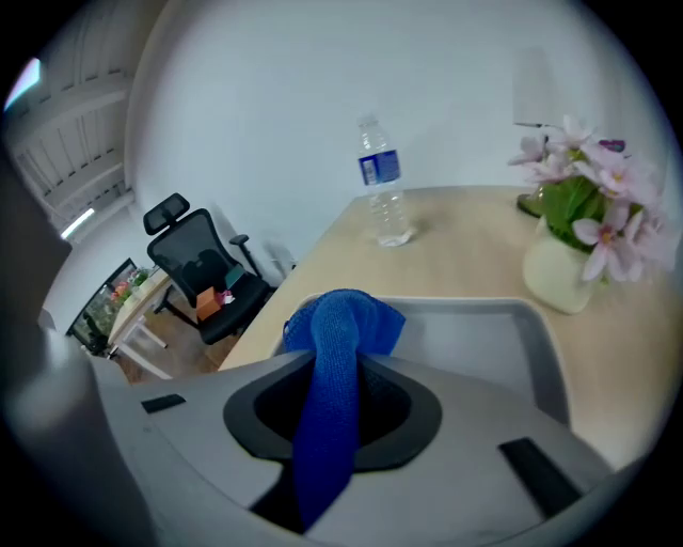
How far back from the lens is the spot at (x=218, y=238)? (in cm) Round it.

About 101 cm

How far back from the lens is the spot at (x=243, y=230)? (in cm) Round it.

About 111 cm

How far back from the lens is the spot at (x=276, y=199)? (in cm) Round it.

About 83 cm

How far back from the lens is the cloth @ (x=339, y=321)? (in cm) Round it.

About 10 cm

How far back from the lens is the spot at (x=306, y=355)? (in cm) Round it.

About 9 cm

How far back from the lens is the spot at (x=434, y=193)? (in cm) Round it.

About 45 cm

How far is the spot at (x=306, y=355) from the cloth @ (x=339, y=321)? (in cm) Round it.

About 3 cm

